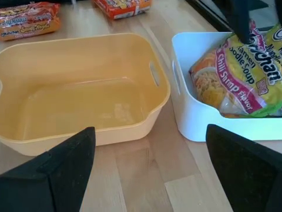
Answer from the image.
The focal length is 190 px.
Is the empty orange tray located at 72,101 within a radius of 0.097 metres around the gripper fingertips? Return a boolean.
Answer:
false
